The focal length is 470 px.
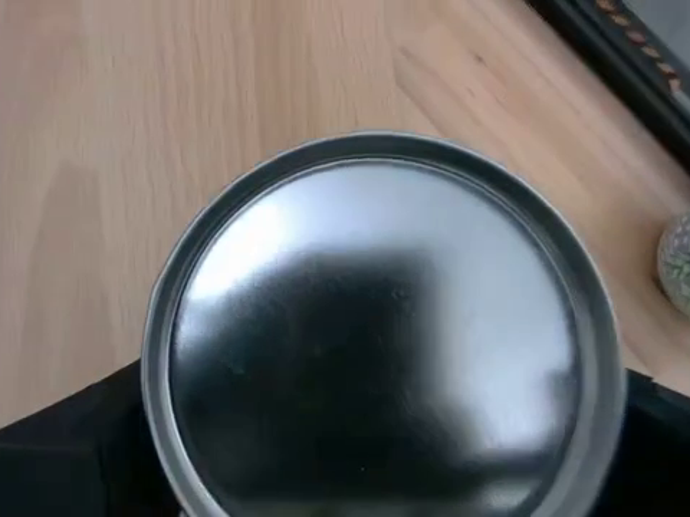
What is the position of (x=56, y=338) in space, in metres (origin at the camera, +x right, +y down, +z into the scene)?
(-0.097, 0.027, 0.151)

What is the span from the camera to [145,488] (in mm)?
72

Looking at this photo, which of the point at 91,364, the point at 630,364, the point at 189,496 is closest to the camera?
the point at 189,496

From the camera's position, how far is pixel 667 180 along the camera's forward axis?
368 millimetres

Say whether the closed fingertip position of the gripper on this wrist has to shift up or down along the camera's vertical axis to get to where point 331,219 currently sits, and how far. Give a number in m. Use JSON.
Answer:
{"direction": "up", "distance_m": 0.026}

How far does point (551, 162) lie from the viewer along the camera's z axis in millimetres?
352

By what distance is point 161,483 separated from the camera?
0.075 meters

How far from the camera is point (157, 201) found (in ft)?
0.537

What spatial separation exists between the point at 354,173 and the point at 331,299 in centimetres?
2.1

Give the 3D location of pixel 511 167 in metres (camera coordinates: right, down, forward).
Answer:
(0.120, -0.066, 0.347)

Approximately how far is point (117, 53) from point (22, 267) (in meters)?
0.085

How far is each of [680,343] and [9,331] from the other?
0.406 metres

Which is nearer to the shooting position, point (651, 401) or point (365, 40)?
point (651, 401)

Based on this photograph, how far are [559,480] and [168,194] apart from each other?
14.5 centimetres

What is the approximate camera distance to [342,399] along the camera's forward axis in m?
0.069

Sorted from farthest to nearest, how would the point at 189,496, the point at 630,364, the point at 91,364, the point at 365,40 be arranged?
the point at 630,364
the point at 365,40
the point at 91,364
the point at 189,496

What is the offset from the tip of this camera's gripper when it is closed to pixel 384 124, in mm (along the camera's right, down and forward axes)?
(10, -72, 74)

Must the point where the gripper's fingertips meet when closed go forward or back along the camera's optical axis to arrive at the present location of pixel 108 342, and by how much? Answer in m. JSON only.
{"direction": "forward", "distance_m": 0.044}

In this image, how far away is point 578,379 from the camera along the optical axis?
0.072 meters

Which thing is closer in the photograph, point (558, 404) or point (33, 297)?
point (558, 404)

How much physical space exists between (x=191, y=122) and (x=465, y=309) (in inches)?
5.34

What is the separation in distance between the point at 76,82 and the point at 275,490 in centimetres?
16.6

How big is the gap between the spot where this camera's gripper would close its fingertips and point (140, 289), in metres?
0.090

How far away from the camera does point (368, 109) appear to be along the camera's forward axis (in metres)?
0.183

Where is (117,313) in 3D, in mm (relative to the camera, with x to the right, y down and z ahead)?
(-78, 19, 155)

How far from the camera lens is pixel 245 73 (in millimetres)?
177
